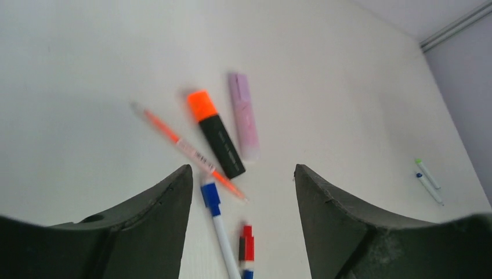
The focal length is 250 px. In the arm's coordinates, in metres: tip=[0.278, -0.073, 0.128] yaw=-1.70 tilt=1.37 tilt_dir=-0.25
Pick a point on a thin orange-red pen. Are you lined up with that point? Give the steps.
Thin orange-red pen: at (181, 143)
Going straight down, the gripper lands at: (182, 207)
Error right in the image ≈ -0.010 m
Error up in the image ≈ 0.066 m
Image right, in the arm's axes = (cos(yaw), sin(yaw)) = (cos(-1.70), sin(-1.70)) = (-0.129, -0.992)
Image up, in the arm's axes = (-sin(yaw), cos(yaw)) = (0.992, -0.129)
Move = error right × image right + error up × image up = -0.010 × (-0.129, -0.992) + 0.066 × (0.992, -0.129) = (0.067, 0.001) m
Goal = tip + move = (0.278, -0.073) + (0.067, 0.001) = (0.345, -0.072) m
Length of the move = √(0.067² + 0.001²) = 0.067 m
Lined up (within 0.02 m)? 0.067 ≥ 0.02, so no
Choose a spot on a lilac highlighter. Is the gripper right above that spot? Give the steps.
Lilac highlighter: at (238, 79)
Going straight down, the gripper lands at: (182, 207)
Error right in the image ≈ 0.049 m
Error up in the image ≈ 0.167 m
Image right, in the arm's axes = (cos(yaw), sin(yaw)) = (cos(-1.70), sin(-1.70)) = (-0.129, -0.992)
Image up, in the arm's axes = (-sin(yaw), cos(yaw)) = (0.992, -0.129)
Move = error right × image right + error up × image up = 0.049 × (-0.129, -0.992) + 0.167 × (0.992, -0.129) = (0.159, -0.070) m
Goal = tip + move = (0.278, -0.073) + (0.159, -0.070) = (0.437, -0.143) m
Length of the move = √(0.159² + (-0.070)²) = 0.174 m
Lined up (within 0.02 m)? 0.174 ≥ 0.02, so no
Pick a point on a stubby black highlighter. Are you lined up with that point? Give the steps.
Stubby black highlighter: at (207, 117)
Going straight down, the gripper lands at: (182, 207)
Error right in the image ≈ 0.012 m
Error up in the image ≈ 0.097 m
Image right, in the arm's axes = (cos(yaw), sin(yaw)) = (cos(-1.70), sin(-1.70)) = (-0.129, -0.992)
Image up, in the arm's axes = (-sin(yaw), cos(yaw)) = (0.992, -0.129)
Move = error right × image right + error up × image up = 0.012 × (-0.129, -0.992) + 0.097 × (0.992, -0.129) = (0.095, -0.024) m
Goal = tip + move = (0.278, -0.073) + (0.095, -0.024) = (0.373, -0.097) m
Length of the move = √(0.095² + (-0.024)²) = 0.098 m
Lined up (within 0.02 m)? 0.098 ≥ 0.02, so no
